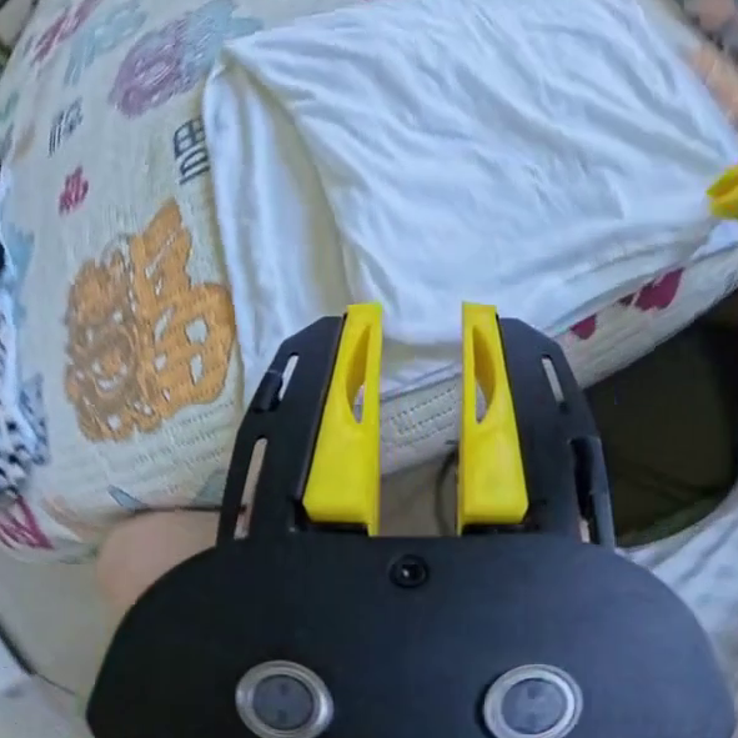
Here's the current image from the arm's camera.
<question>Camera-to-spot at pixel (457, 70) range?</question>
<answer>222 millimeters</answer>
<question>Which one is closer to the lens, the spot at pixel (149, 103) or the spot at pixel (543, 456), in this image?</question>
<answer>the spot at pixel (543, 456)</answer>
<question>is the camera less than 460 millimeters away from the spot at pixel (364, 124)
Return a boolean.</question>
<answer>true</answer>
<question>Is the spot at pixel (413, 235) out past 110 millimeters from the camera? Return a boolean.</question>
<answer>true</answer>
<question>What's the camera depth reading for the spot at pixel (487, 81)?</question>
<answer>221 millimeters</answer>
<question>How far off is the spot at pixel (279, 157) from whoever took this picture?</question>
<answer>231 millimeters</answer>
